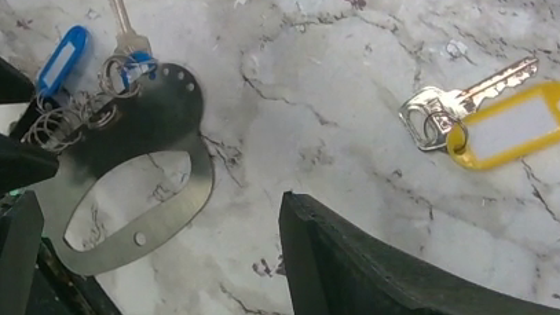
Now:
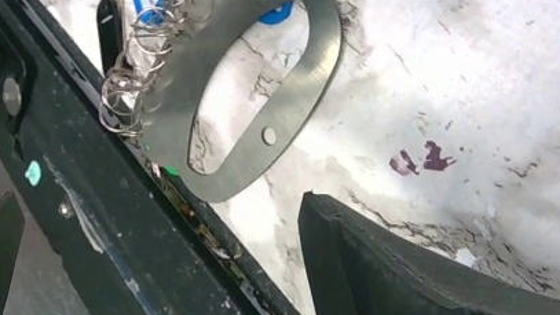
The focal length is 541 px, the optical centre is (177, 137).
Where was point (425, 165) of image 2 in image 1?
[277, 271]
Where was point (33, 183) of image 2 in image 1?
out of view
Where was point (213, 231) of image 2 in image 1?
[90, 301]
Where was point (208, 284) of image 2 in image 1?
out of view
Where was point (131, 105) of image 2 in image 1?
hidden
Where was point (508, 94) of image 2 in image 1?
hidden
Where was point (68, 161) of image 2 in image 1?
out of view
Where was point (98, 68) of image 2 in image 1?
out of view
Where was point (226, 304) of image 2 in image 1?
out of view
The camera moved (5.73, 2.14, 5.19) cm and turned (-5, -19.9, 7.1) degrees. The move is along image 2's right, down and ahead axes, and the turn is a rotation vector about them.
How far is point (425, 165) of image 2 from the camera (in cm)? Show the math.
Same point in image 1: (277, 271)
Lens distortion: small
Corrected for the turn = (277, 271) rotated by (5, 19.9, -7.1) degrees = (506, 209)
Parallax in x = 506 - 425 = 81 px
Pixels from centre = 506 - 177 = 329 px
Depth = (focal length * move right - pixels from centre * move ahead) / parallax = (541 * 5.73 - 329 * 5.19) / 81 = (3099.93 - 1707.51) / 81 = 1392.42 / 81 = 17.2 cm
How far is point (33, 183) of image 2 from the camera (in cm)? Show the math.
Same point in image 1: out of view, so can't triangulate
Estimated depth: about 41.4 cm
